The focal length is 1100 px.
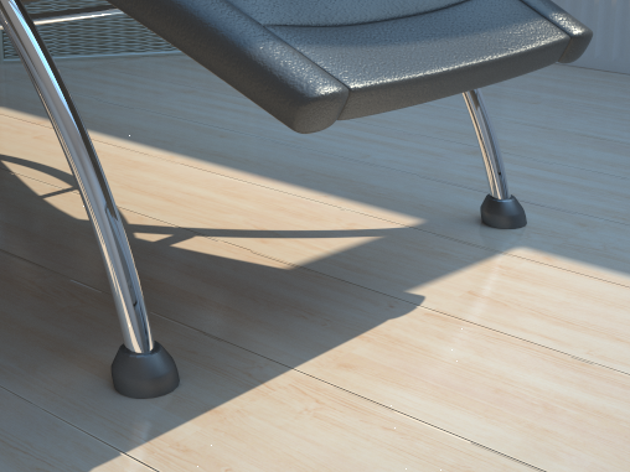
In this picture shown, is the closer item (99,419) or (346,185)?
(99,419)

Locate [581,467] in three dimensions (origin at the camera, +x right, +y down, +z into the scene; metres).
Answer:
(0.26, 0.23, 1.10)

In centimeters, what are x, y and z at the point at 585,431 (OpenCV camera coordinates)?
(28, 20, 116)

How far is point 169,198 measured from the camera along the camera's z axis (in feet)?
6.23

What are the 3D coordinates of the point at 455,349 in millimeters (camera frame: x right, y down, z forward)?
(171, 138, 1346)

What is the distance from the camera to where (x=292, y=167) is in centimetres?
209

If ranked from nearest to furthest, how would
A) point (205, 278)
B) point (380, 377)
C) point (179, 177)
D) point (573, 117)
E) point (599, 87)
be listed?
point (380, 377) → point (205, 278) → point (179, 177) → point (573, 117) → point (599, 87)

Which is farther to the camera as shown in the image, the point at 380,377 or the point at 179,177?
the point at 179,177

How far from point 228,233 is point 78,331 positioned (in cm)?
40

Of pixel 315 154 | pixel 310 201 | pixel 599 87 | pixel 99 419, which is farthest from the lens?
pixel 599 87

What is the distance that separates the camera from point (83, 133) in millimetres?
1229

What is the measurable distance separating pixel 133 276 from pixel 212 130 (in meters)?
1.16

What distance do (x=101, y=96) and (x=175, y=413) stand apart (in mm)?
1605

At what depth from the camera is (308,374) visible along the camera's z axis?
1281mm

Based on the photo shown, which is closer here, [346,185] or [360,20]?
[360,20]

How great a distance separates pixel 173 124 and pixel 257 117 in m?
0.20

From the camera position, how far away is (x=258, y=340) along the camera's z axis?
53.9 inches

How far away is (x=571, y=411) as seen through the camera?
1.20 meters

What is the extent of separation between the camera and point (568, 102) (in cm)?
266

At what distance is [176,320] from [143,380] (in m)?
0.21

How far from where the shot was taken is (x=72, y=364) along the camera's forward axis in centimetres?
130

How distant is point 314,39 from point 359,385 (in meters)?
0.39

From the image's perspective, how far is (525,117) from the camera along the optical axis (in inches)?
98.6
